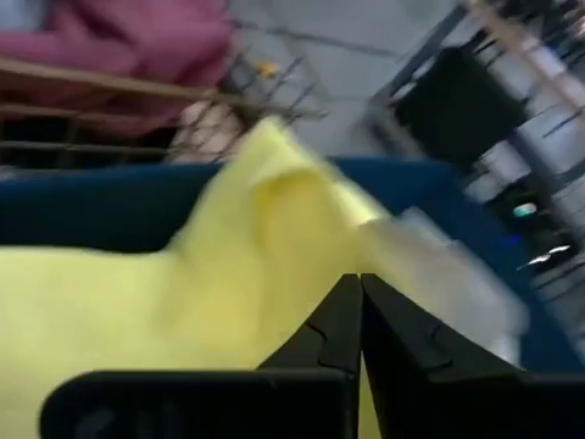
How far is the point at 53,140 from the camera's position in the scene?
0.769ft

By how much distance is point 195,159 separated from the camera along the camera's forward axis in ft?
1.083

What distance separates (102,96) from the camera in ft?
0.742

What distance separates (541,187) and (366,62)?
157.6cm

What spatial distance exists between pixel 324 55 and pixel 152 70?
2.677 m

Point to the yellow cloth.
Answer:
(274,183)

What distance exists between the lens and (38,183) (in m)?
0.117

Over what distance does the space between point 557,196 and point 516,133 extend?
1.383 ft

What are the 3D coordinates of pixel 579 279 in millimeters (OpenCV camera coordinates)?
(2044, 430, 2635)

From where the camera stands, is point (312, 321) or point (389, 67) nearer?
point (312, 321)

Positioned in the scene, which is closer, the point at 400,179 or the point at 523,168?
the point at 400,179

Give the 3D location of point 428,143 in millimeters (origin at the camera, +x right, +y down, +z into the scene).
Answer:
(805, -449, 2270)

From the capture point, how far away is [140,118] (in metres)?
0.256

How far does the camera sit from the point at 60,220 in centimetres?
12.9

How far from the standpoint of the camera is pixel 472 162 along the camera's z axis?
2.112m

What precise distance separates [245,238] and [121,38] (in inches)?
5.87

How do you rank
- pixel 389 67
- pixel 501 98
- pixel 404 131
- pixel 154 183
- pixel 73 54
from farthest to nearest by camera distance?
pixel 389 67 > pixel 404 131 > pixel 501 98 > pixel 73 54 > pixel 154 183

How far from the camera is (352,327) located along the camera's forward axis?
7.2 centimetres
